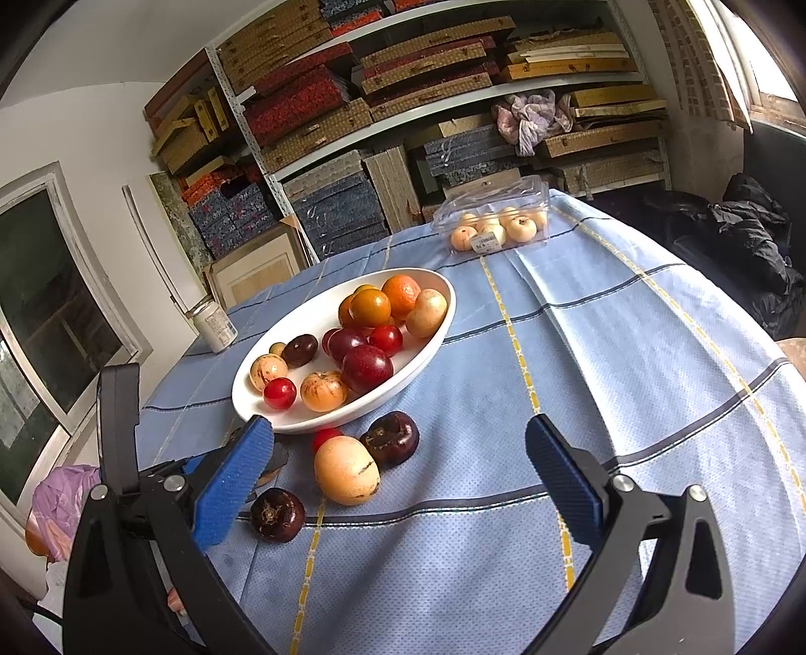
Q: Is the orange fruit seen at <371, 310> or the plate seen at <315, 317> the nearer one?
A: Pretty sure it's the orange fruit.
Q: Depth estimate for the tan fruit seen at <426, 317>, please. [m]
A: 0.268 metres from the camera.
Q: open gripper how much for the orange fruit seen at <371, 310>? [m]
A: About 0.040 metres, judging by the image.
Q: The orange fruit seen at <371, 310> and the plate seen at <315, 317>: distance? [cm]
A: Close to 15.3 centimetres.
